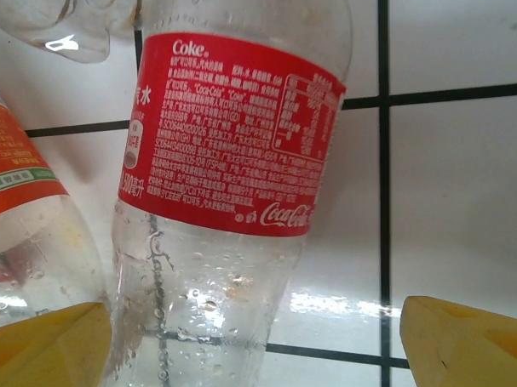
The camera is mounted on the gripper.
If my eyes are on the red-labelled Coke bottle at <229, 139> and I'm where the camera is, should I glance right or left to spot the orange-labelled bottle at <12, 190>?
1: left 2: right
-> 1
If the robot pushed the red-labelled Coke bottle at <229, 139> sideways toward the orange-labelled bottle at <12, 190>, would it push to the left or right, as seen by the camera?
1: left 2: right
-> 1
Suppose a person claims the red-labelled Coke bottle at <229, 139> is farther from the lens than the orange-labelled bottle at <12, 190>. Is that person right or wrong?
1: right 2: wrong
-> 2
